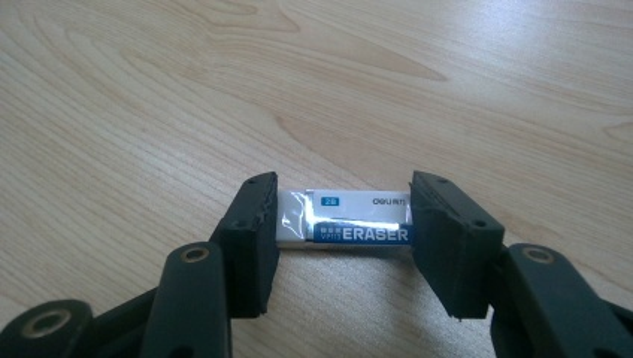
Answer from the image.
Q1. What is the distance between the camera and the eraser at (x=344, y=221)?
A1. 8.8 centimetres or so.

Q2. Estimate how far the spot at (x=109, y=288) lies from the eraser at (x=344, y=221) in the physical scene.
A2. Estimated: 8.0 centimetres.

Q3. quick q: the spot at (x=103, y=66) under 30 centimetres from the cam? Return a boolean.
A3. true

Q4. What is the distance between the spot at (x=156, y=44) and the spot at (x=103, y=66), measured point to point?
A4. It comes to 2.5 centimetres.

